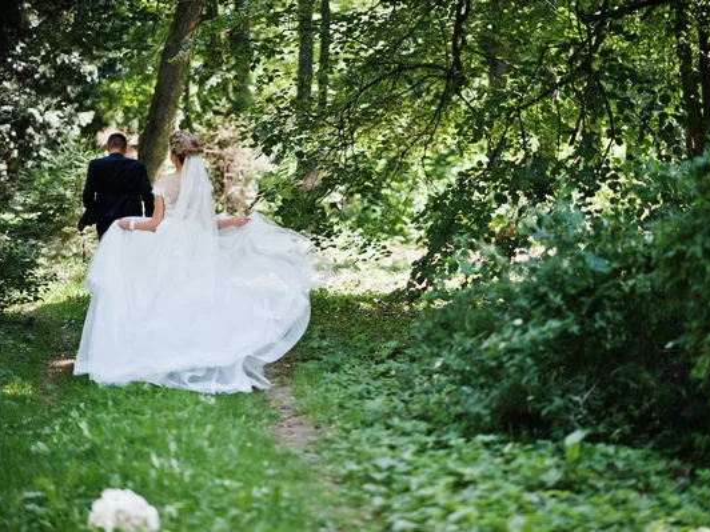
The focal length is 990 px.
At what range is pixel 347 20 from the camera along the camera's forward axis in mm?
12273

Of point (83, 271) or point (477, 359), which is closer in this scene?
point (477, 359)

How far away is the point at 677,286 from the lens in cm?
620

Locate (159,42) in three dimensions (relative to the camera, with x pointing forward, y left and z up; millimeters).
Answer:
(22750, 4487, 5146)

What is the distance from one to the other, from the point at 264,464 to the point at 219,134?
19.4m

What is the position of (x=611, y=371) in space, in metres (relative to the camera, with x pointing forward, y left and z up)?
(6.64, -1.72, -0.71)

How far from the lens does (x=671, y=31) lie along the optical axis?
36.0 ft

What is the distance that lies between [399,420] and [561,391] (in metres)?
1.11

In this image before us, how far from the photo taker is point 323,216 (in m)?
11.4

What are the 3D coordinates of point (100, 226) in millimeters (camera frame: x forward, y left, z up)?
(10930, 2803, 441)

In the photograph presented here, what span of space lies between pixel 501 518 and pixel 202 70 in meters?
8.47

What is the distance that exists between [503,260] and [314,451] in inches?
70.5

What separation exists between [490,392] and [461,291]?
89 centimetres

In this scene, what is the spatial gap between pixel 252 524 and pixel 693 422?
3171 mm

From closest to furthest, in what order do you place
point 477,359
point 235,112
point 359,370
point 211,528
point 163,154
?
point 211,528 < point 477,359 < point 359,370 < point 163,154 < point 235,112

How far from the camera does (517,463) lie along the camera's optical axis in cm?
556

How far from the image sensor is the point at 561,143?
11.2 metres

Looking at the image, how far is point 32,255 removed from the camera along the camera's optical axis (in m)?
12.3

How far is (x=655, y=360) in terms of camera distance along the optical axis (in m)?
6.75

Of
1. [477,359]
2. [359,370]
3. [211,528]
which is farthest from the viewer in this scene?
[359,370]

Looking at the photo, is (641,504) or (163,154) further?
(163,154)

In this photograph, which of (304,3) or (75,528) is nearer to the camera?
(75,528)

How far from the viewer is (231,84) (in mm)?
23953
